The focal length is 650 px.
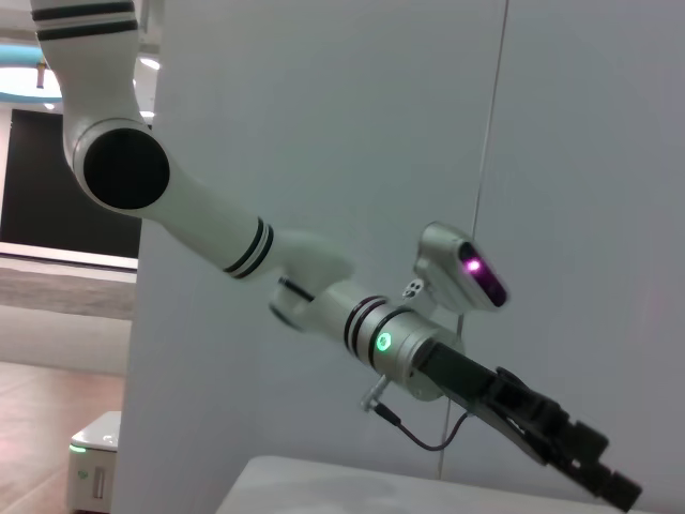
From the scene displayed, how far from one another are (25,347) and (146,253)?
2838 millimetres

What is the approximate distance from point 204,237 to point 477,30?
0.360 metres

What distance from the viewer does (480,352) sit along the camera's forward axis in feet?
2.280

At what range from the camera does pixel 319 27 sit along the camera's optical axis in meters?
0.663

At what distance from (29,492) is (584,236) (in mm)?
1747

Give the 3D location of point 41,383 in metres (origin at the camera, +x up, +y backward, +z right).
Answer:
(-0.523, -2.734, -1.289)

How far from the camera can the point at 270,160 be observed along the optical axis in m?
0.677

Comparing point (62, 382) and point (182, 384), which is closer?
point (182, 384)

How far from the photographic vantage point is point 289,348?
2.284ft

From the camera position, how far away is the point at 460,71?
0.664m

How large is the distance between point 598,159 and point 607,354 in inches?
8.15

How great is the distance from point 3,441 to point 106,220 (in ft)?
7.408

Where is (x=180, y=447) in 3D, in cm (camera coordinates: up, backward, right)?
(-20.5, -71.1, -18.5)

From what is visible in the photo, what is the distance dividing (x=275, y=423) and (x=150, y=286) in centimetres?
20.0

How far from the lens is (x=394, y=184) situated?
2.220 feet

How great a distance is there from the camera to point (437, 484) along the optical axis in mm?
702

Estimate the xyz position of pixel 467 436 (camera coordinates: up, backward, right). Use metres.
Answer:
(-0.192, -0.705, 0.127)

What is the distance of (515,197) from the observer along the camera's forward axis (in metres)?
0.676

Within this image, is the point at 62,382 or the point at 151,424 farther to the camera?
the point at 62,382

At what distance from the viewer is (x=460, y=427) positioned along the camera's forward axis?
0.703 meters
